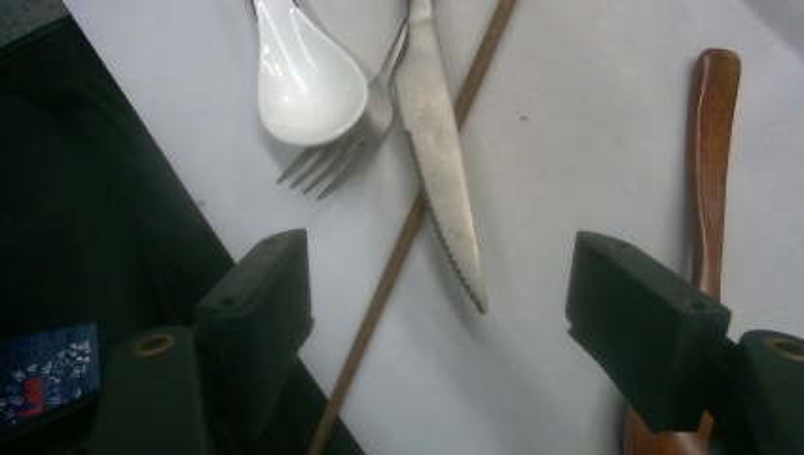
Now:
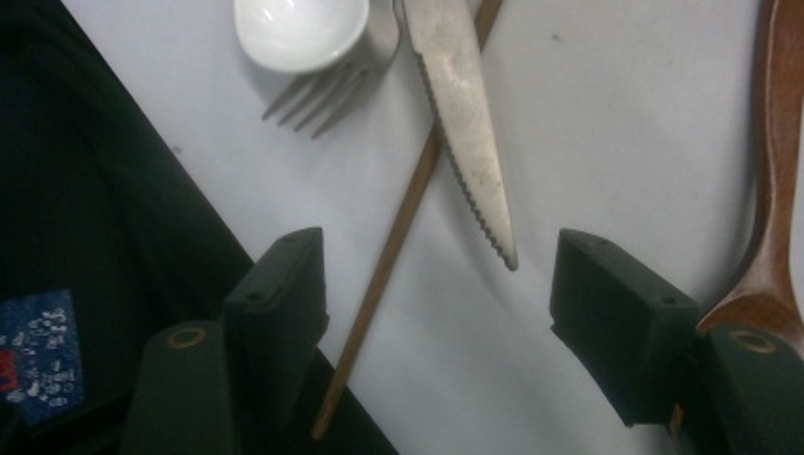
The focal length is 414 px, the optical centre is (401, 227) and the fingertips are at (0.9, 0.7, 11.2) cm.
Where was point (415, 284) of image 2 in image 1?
[403, 323]
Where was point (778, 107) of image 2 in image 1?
[706, 180]
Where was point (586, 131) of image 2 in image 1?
[550, 196]
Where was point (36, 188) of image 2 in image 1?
[74, 233]
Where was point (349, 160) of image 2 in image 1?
[348, 217]
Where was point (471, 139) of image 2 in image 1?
[449, 202]
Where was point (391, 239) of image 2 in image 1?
[382, 283]
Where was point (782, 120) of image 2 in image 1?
[709, 191]
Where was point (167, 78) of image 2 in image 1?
[198, 145]
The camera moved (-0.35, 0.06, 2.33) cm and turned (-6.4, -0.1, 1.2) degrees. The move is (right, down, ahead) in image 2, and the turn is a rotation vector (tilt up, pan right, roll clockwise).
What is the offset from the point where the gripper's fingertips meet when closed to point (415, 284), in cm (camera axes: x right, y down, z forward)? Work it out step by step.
In image 1: (403, 323)
Lens distortion: small, but the shift is too small to rely on once the turn is undone
Depth ≈ 13.7 cm
Right of the camera = (x - centre x) * depth / focal length = (415 - 401) * 13.7 / 414 = 0.5 cm
Down from the camera = (y - centre y) * depth / focal length = (284 - 227) * 13.7 / 414 = 1.9 cm
From the fingertips = (right, down, depth) - fingertips = (0.5, 1.9, 13.7) - (0.9, 0.7, 11.2) = (-0.4, 1.2, 2.5) cm
Would the fingertips close on that exact spot? no
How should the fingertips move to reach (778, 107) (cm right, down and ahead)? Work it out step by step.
In image 1: (706, 180)
Lens distortion: small
Corrected for the turn = (706, 180) rotated by (6.4, 0.1, -1.2) degrees = (712, 126)
Disparity in x = 712 - 778 = -66 px
Pixels from centre = 712 - 401 = 311 px
Depth = (focal length * move right - pixels from centre * move ahead) / disparity = (414 * (-0.35) - 311 * 2.33) / (-66) = (-144.9 - 724.63) / (-66) = -869.53 / (-66) = 13.2 cm
Right of the camera = (x - centre x) * depth / focal length = (778 - 401) * 13.2 / 414 = 12.0 cm
Down from the camera = (y - centre y) * depth / focal length = (107 - 227) * 13.2 / 414 = -3.8 cm
From the fingertips = (right, down, depth) - fingertips = (12.0, -3.8, 13.2) - (0.9, 0.7, 11.2) = (11.1, -4.5, 2.0) cm
Would the fingertips close on that exact spot? no
